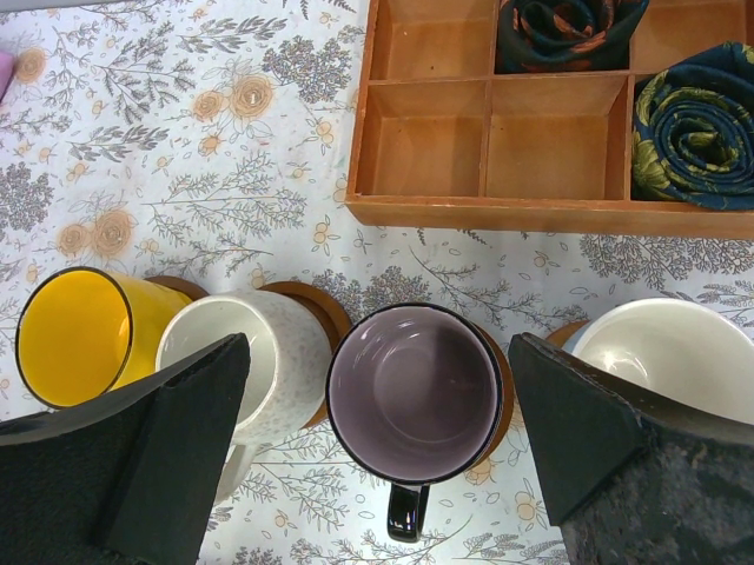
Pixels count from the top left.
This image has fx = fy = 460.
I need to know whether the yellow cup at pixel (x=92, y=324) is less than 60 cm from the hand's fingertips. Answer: Yes
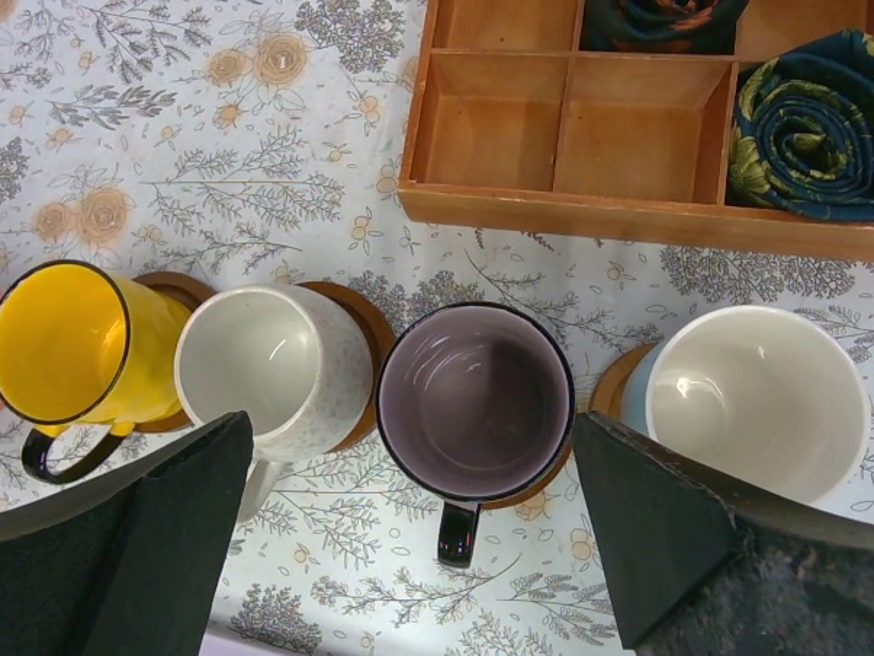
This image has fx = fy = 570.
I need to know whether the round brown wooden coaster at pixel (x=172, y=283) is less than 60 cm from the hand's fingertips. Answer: Yes
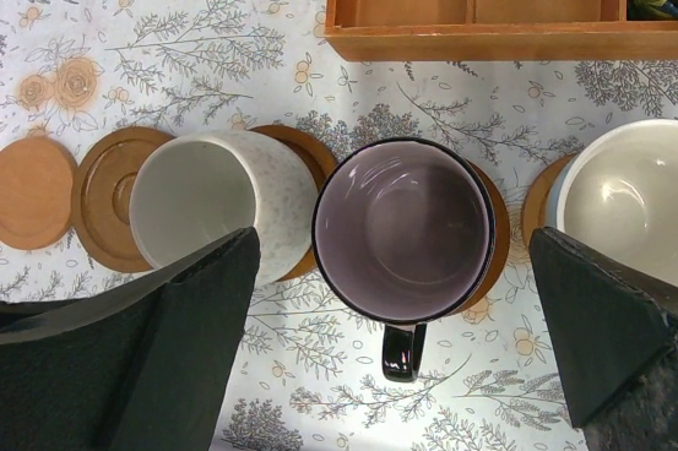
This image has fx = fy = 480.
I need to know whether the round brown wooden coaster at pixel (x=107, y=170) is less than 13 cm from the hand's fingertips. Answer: No
